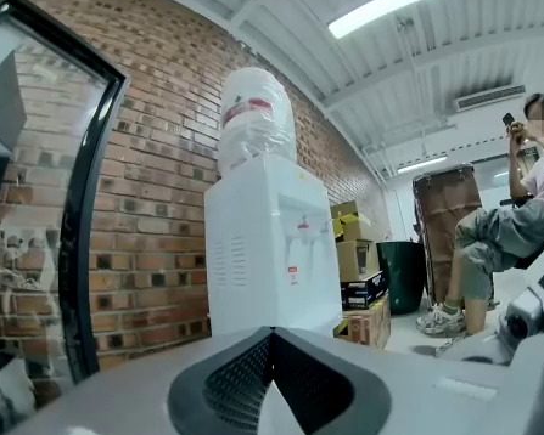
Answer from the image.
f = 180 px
Straight-line distance, the dispenser at pixel (x=264, y=243) to the spot at (x=371, y=334)?
1) 76.2 cm
2) 112.3 cm
1) 76.2 cm

So how far away from us is the spot at (x=280, y=181) in this picture?
1) 70.1 cm
2) 40.4 cm
2) 40.4 cm

How big is the depth gap between the spot at (x=438, y=198) and the dispenser at pixel (x=264, y=243)?
1) 60.9 cm
2) 14.3 cm
3) 23.2 cm
4) 37.6 cm
1) 60.9 cm

Is it the spot at (x=310, y=272) or the spot at (x=358, y=271) that's farther from the camera?
1) the spot at (x=358, y=271)
2) the spot at (x=310, y=272)
1) the spot at (x=358, y=271)

Let me know the depth of the spot at (x=392, y=165).
1) 738.0 cm
2) 422.0 cm
2) 422.0 cm

